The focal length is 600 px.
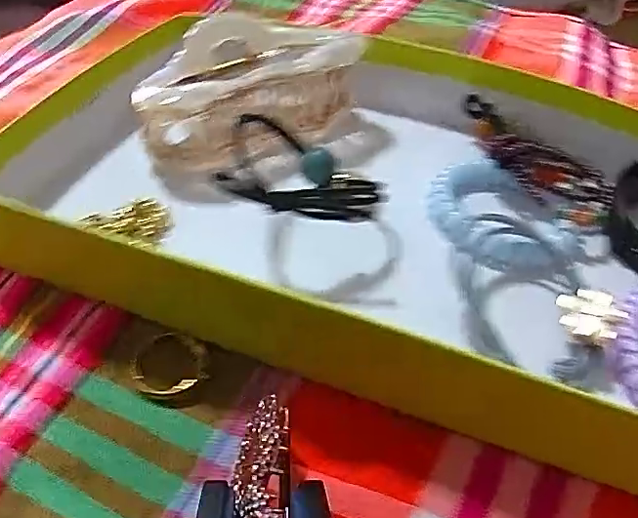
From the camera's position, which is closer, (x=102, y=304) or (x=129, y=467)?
(x=129, y=467)

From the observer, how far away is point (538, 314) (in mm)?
173

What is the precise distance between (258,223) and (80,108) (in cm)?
9.1

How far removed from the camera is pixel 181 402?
15.1 centimetres

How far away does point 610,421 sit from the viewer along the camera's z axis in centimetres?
11.7

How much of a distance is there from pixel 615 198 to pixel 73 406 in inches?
7.42

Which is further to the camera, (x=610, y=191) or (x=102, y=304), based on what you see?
(x=610, y=191)

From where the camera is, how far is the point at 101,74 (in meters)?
0.23

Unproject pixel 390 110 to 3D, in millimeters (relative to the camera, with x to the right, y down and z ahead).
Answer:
(31, -65, 255)

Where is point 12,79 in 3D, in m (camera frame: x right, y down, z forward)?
(-0.165, -0.106, 0.293)

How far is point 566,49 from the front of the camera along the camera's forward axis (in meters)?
0.31

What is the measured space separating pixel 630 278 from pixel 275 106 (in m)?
0.14

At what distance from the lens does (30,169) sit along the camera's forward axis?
202 mm

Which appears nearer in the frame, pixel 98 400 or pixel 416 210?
pixel 98 400

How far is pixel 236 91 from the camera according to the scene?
0.653ft

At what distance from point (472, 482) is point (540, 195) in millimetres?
107

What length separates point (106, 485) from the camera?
5.17 inches

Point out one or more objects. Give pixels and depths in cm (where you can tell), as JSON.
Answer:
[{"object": "sparkly beaded bracelet", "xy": [267, 487]}, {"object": "gold ring", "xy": [171, 368]}, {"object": "yellow-green tray", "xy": [291, 306], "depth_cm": 13.4}]
